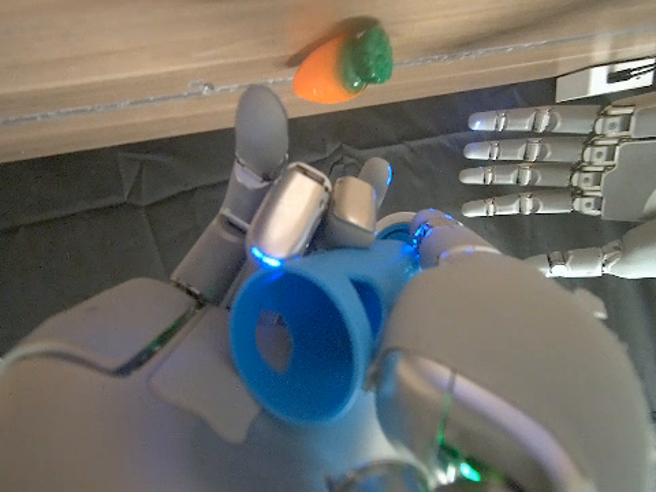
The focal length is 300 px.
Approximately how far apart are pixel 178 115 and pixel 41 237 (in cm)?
34.6

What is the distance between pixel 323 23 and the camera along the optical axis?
0.180 meters

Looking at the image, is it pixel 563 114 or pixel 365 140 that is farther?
pixel 365 140

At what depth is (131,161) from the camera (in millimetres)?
486

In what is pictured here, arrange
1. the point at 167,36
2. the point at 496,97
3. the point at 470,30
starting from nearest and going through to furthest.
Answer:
the point at 167,36, the point at 470,30, the point at 496,97

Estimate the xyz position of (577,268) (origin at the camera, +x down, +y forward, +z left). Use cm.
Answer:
(1.8, 27.6, -20.7)

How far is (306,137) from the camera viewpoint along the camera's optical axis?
22.05 inches

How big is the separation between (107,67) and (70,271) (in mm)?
459

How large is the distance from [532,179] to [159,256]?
1.794 feet

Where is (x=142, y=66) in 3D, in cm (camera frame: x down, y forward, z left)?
(-10.9, 19.0, 12.2)

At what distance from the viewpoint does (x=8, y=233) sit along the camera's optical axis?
17.69 inches

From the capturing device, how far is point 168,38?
161mm

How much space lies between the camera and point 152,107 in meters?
0.297

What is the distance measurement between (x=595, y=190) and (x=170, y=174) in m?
0.550

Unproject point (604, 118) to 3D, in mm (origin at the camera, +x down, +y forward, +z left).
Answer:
(-90, 257, -210)

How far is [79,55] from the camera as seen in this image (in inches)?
6.25

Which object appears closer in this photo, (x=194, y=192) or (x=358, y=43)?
(x=358, y=43)

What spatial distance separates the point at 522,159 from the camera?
0.952ft

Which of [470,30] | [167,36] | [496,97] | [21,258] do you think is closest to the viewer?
[167,36]

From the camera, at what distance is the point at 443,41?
0.257 metres

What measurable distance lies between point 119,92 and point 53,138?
20.8 cm

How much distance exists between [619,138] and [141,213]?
1.975 feet

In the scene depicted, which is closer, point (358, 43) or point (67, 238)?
point (358, 43)
